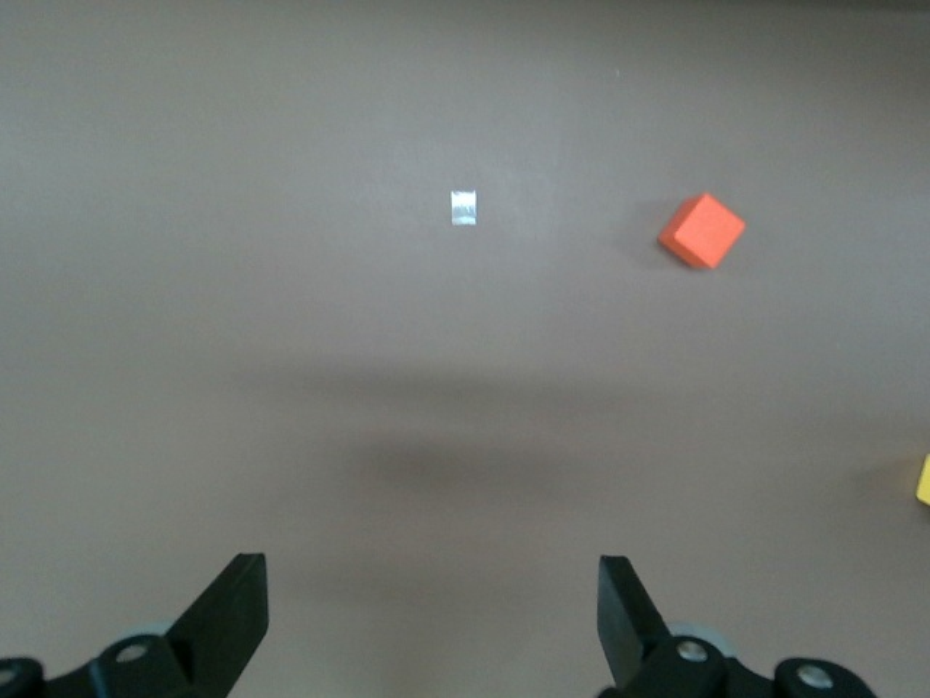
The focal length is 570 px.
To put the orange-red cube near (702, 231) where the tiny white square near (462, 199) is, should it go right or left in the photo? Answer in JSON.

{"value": "left"}

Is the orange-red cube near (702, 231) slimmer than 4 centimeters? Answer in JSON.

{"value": false}

